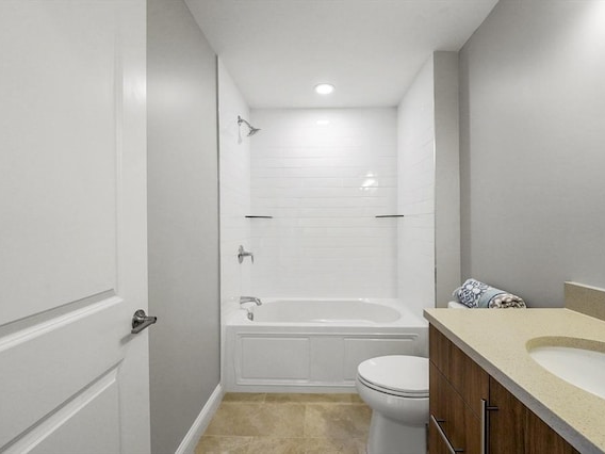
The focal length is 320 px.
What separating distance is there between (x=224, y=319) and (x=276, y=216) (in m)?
1.28

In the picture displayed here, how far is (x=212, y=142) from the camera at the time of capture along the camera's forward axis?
2198 mm

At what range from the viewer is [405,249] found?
2.98 m

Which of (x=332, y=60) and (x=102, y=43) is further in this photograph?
(x=332, y=60)

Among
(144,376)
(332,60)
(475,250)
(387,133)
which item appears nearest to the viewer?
(144,376)

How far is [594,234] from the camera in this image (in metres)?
1.15

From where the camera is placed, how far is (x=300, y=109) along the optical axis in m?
3.34

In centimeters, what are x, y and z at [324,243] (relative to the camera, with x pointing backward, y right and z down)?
(-336, 23, 17)

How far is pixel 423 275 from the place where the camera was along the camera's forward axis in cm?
248

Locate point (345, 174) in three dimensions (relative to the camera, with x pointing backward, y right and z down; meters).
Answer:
(-3.34, 0.45, -0.55)

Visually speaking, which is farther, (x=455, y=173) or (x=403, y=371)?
(x=455, y=173)

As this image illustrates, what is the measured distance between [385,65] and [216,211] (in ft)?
5.40

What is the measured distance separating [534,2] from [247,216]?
249 cm

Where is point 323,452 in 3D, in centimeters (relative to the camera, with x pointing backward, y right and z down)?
(-179, 12, 124)

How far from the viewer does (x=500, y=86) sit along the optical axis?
5.62ft

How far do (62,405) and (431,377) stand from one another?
1155 millimetres

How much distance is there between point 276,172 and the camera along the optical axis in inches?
133

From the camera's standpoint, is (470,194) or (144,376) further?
(470,194)

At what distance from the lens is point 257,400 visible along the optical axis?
235 cm

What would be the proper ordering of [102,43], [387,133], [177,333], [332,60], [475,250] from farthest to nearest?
[387,133] → [332,60] → [475,250] → [177,333] → [102,43]

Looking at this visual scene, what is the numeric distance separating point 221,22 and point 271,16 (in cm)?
31

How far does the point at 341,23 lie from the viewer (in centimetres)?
193

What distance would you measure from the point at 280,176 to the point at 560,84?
2433 mm
